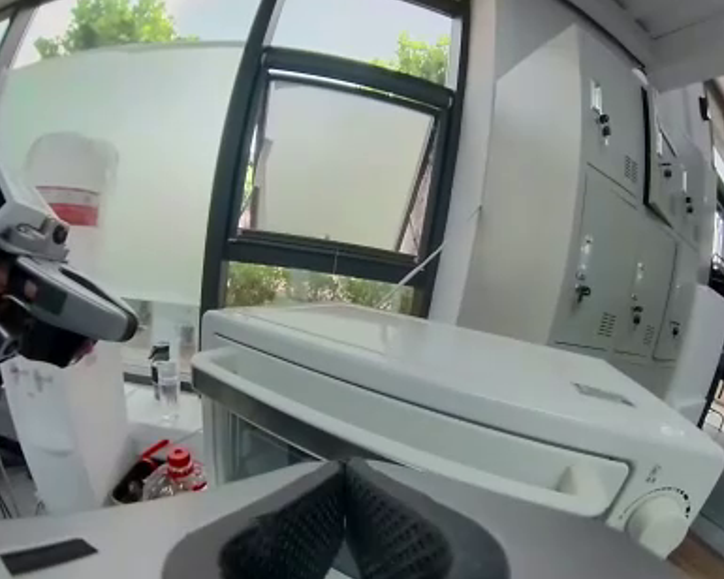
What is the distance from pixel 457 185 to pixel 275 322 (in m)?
1.16

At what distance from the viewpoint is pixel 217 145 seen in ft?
3.46

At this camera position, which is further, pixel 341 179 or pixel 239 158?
pixel 341 179

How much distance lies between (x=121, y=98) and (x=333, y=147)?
3.374ft

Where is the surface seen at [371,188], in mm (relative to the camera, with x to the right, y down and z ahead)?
(46, -476, 1326)

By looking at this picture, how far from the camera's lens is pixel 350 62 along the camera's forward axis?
1.11 metres

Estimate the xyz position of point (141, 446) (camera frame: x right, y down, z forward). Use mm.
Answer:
(-841, 586, 817)

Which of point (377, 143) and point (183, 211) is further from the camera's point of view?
point (377, 143)

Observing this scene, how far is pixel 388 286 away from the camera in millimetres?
1335

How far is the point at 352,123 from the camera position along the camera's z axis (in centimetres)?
125.0

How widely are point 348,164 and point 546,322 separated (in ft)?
3.46

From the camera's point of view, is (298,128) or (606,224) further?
(298,128)

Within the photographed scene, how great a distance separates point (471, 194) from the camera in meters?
1.07

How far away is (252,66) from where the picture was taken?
3.293ft

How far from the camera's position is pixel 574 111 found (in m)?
0.59

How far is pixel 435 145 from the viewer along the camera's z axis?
4.142 ft

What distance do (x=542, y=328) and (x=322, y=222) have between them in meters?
0.99
